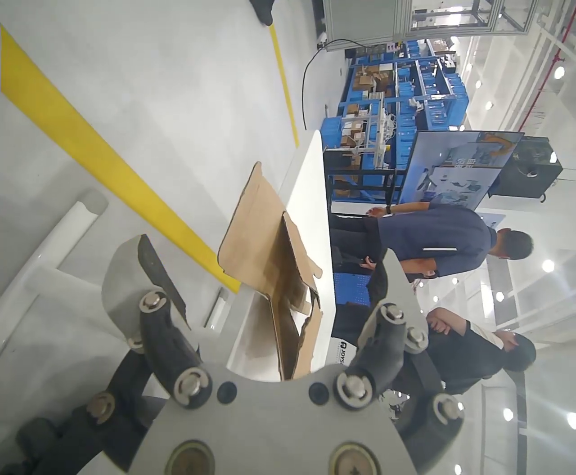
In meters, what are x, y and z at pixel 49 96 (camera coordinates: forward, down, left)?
(0.446, -0.337, 0.526)

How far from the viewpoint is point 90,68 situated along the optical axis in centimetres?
50.9

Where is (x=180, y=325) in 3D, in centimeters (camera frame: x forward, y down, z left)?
(7.5, 3.0, 3.3)

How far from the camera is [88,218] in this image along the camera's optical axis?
534mm

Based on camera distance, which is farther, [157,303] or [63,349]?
[63,349]

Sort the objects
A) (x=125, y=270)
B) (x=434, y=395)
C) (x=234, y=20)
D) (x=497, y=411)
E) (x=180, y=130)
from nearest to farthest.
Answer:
(x=434, y=395) → (x=125, y=270) → (x=180, y=130) → (x=234, y=20) → (x=497, y=411)

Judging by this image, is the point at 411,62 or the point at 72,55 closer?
the point at 72,55

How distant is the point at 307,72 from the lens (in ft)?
6.966

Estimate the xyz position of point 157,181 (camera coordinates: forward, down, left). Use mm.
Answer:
(755, -213, 420)

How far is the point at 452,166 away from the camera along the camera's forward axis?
197.1 cm

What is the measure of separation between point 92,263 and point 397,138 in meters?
3.845

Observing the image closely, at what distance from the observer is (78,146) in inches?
20.46

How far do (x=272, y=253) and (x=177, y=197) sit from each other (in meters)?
0.811

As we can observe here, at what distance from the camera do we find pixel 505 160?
1.726 metres

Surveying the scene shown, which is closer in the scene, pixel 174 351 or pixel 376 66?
pixel 174 351

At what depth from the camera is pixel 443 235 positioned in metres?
1.255

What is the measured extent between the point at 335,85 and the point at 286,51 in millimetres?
2430

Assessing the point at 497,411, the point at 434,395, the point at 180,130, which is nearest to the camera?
the point at 434,395

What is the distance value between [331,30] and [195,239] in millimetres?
2782

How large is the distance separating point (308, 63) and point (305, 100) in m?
0.359

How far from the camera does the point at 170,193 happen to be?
2.671 feet

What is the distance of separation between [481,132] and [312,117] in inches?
63.86

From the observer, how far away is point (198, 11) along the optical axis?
783 mm
